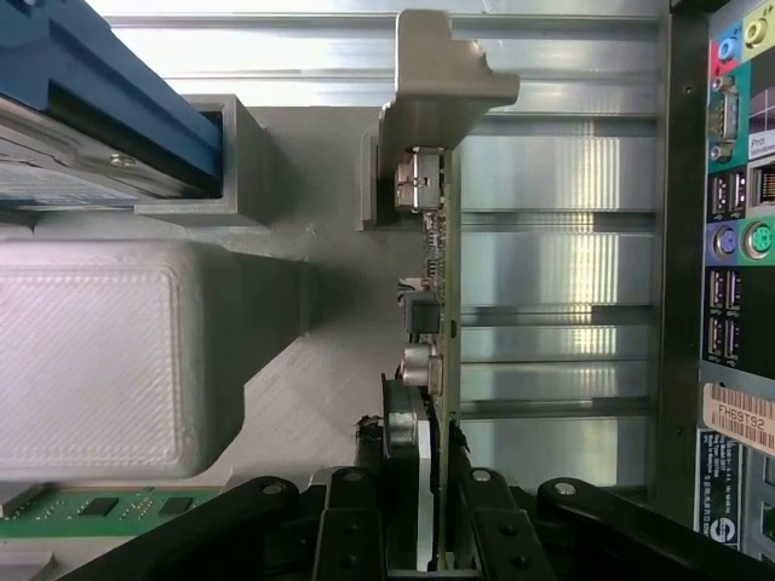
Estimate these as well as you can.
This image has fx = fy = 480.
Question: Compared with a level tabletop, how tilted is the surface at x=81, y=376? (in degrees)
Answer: 3

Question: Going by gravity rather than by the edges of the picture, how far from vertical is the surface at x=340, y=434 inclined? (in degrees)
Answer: 90

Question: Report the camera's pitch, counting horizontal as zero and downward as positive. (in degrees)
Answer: 86

